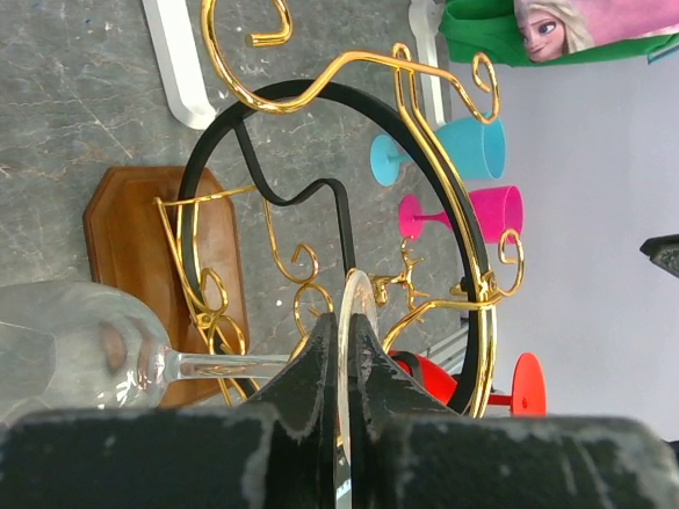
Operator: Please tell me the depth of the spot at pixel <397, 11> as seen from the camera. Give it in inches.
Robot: Its depth is about 27.0in.
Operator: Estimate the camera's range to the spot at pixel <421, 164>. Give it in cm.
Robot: Roughly 23.8cm.
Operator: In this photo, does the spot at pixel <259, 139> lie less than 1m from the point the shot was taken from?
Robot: yes
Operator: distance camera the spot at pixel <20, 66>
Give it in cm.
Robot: About 31.8cm from the camera.
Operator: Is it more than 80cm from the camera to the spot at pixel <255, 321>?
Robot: no
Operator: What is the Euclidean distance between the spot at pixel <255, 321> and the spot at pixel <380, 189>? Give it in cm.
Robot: About 28.3cm.
